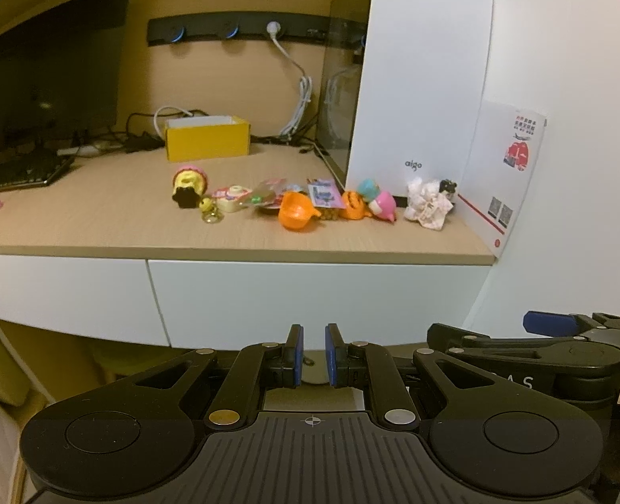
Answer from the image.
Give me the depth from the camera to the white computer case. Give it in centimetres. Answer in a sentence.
The white computer case has a depth from the camera of 36.0 cm.
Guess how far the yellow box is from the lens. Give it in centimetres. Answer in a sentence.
The photo places the yellow box at a depth of 52.9 cm.
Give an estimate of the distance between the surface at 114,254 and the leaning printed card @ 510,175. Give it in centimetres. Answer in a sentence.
A straight line from the surface at 114,254 to the leaning printed card @ 510,175 would be 50.2 cm long.
